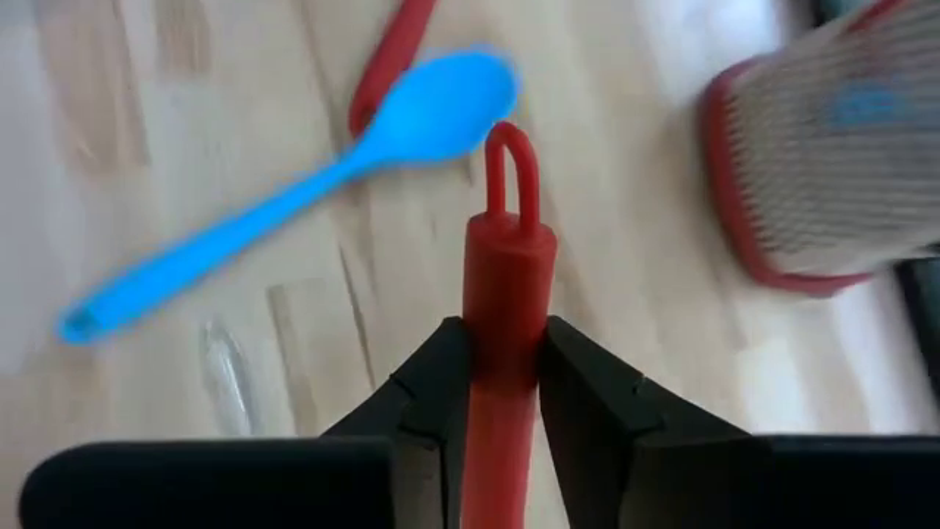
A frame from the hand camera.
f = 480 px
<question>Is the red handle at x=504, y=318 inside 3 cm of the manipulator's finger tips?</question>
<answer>Yes</answer>
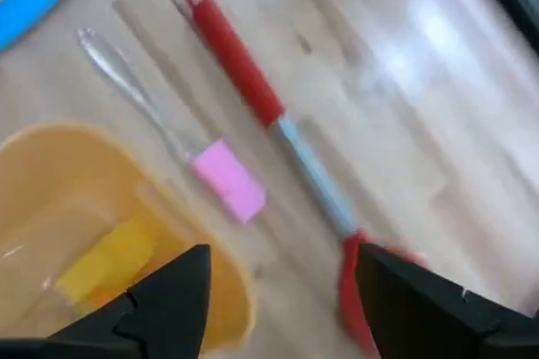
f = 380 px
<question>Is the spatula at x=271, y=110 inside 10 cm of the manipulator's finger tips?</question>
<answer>No</answer>
